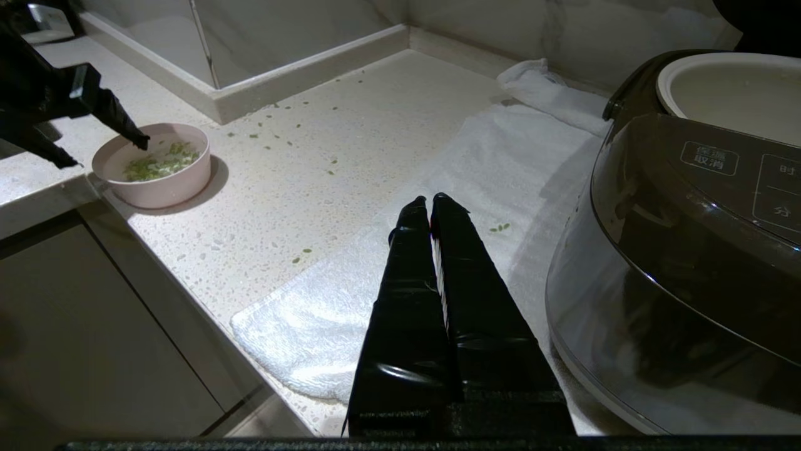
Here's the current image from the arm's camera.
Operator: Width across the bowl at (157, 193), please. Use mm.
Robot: 120 mm.
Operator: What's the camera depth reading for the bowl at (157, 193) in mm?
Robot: 433 mm.
